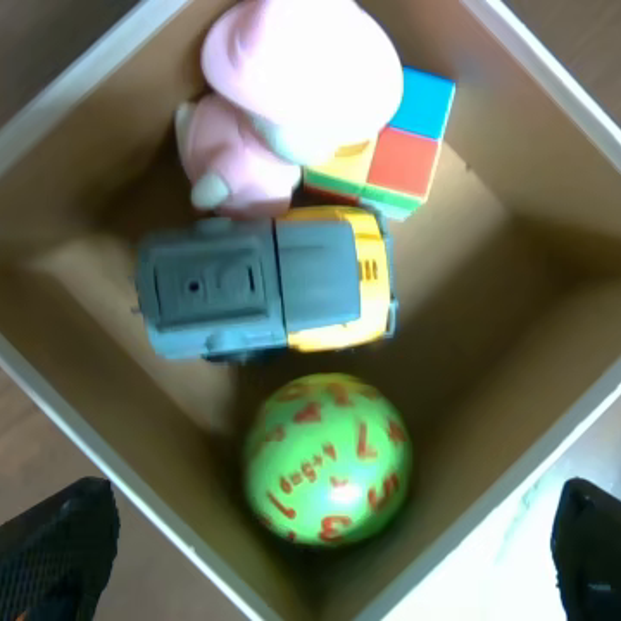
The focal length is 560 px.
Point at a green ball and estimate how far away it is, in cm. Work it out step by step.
Position in the image: (326, 445)
Edge pixels: (328, 375), (328, 544)
Size in the image = 544 − 375 = 169 px
Actual size ≈ 6.2 cm
Depth = focal length × actual size ÷ size in the image = 560 × 6.2 ÷ 169 = 20.5 cm
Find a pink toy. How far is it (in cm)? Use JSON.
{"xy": [299, 54], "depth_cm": 17.3}
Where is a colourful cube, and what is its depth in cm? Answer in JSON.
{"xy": [380, 171], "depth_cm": 21.7}
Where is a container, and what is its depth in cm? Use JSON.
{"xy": [564, 264], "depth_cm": 26.8}
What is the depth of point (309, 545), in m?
0.213
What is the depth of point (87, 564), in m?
0.087
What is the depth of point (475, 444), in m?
0.221
